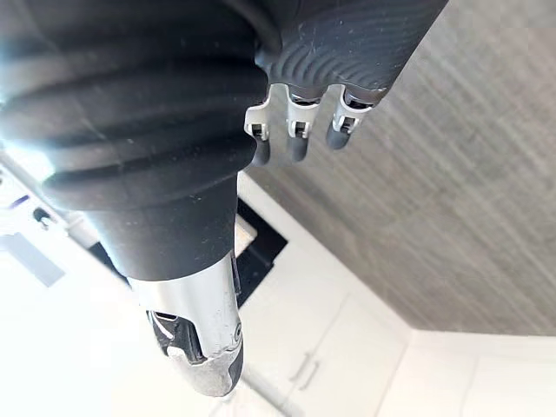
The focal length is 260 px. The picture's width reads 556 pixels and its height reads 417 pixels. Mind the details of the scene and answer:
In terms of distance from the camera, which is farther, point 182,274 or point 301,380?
point 301,380

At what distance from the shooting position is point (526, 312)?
0.92 metres

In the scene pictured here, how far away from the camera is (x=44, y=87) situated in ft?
0.13

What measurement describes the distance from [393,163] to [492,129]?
0.928 ft

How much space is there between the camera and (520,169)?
630mm

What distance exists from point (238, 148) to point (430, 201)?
3.197 feet

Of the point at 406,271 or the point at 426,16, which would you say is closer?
the point at 426,16

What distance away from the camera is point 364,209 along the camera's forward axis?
109.2 centimetres

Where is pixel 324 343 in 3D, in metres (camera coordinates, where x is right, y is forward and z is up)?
(0.267, 1.297, -0.615)

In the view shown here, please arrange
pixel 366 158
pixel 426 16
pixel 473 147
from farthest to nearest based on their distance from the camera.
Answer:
pixel 366 158, pixel 473 147, pixel 426 16

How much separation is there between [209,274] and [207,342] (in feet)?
0.07

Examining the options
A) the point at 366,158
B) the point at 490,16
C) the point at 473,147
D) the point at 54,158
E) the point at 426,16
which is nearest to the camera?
the point at 54,158

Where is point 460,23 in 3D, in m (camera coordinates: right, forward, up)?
(0.364, 0.494, 0.373)

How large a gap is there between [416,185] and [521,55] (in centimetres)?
43.6

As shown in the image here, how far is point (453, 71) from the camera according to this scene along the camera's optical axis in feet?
1.86

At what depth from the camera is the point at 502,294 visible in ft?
3.05

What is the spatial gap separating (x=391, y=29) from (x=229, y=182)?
0.199 ft

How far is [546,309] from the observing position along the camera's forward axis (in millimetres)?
858

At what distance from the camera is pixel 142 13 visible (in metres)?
0.04

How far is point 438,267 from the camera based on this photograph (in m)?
1.03

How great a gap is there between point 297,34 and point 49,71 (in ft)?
0.19

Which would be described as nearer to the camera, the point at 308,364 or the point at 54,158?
the point at 54,158

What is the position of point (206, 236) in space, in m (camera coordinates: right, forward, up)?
(-0.014, 0.059, -0.004)
